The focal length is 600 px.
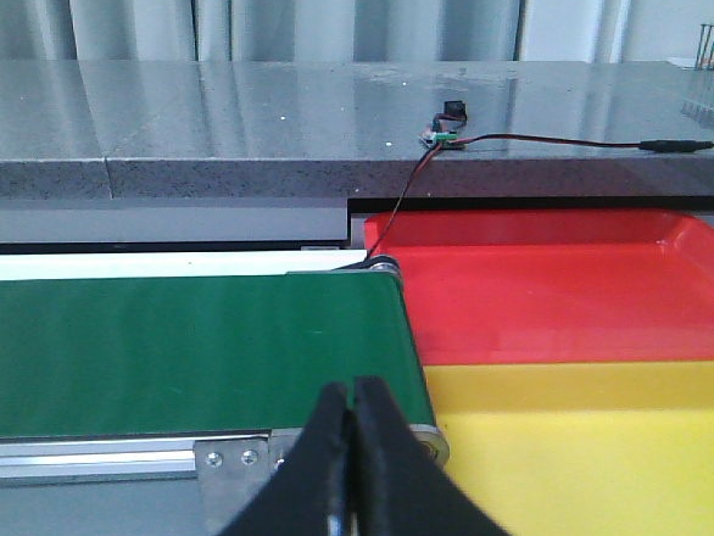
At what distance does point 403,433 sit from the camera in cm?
9.2

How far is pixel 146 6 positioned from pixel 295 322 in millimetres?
933

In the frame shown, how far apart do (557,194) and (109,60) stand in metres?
0.873

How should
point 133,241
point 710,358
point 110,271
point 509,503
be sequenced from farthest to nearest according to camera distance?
point 133,241 → point 110,271 → point 710,358 → point 509,503

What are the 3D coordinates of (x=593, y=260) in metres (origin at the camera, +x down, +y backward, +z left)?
(-0.008, -0.583, -0.227)

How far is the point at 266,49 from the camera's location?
1.135 m

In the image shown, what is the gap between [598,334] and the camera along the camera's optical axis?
1.545ft

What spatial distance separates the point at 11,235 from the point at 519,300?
0.482 metres

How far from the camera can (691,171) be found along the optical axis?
0.569m

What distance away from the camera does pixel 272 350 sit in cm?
32.5

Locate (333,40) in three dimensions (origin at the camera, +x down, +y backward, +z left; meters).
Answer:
(-0.426, -1.127, 0.045)

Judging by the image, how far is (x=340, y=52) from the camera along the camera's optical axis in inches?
44.62

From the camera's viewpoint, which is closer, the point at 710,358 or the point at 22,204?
the point at 710,358

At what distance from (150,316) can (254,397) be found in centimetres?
10.2

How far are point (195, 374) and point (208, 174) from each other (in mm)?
287

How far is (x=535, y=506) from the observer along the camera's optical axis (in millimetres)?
319

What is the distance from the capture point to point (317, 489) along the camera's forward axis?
77 mm

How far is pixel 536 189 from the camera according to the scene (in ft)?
1.872

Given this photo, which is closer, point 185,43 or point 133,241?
point 133,241

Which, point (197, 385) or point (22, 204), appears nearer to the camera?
point (197, 385)

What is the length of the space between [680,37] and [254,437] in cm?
118.7

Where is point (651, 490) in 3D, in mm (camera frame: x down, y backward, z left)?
(119, -329, -158)

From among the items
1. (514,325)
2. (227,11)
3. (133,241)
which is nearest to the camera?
(514,325)
